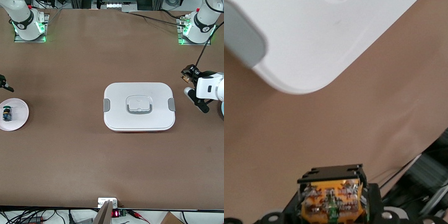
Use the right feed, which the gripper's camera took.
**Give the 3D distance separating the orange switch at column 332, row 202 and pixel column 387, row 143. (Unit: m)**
approx 0.597 meters

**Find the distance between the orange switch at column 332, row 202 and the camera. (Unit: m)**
Approximately 0.119 meters.

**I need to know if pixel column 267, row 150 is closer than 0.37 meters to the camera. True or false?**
False

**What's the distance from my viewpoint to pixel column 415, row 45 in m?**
Looks like 0.579 meters.

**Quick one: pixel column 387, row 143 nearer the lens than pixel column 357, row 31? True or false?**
False

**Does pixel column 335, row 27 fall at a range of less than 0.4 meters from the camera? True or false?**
True

